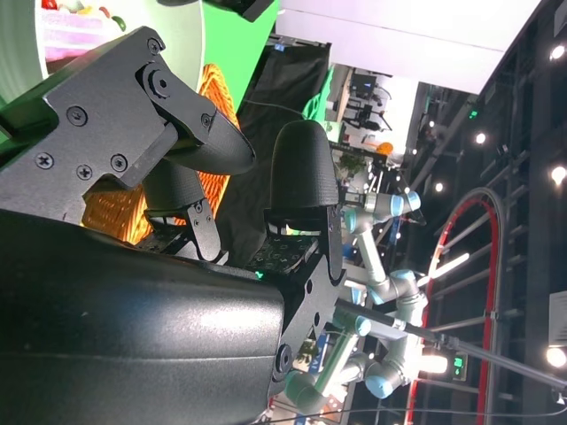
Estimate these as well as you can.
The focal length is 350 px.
How far is point 505,212 to point 345,318 in meters?
3.38 meters
is point 343,357 closer than 3 meters to the camera
(Y/N)
Y
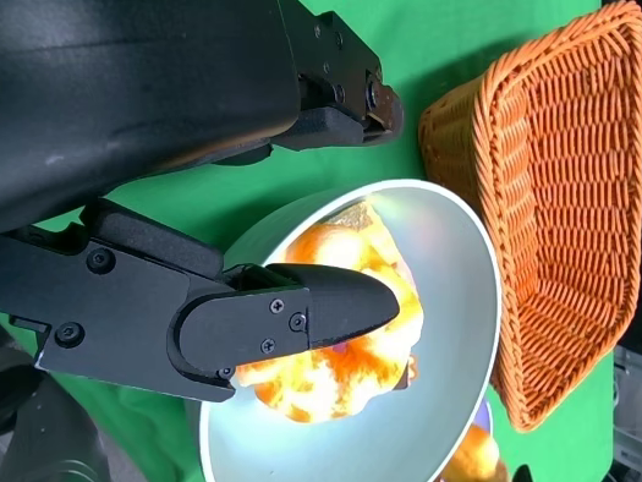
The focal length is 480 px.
How far is point 147,461 to point 440,453 in meters?
0.18 meters
is point 440,453 closer than 0.69 meters to the camera
(Y/N)
Y
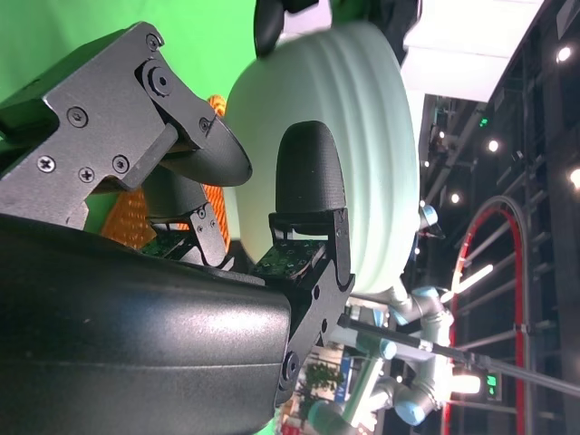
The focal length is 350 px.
How far is point 56,44 to point 430,315 in meters?
1.76 meters
is point 444,363 closer than 3 meters to the camera
(Y/N)
Y
